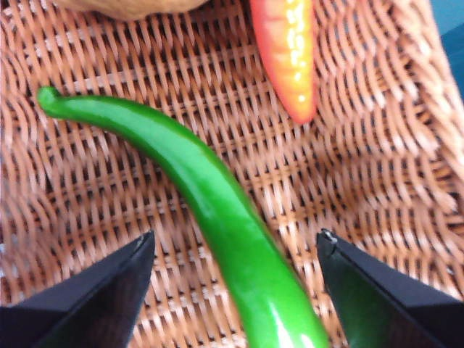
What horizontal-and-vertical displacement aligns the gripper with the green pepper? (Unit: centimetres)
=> Needs 1.6 centimeters to the right and 2.5 centimeters down to point at the green pepper.
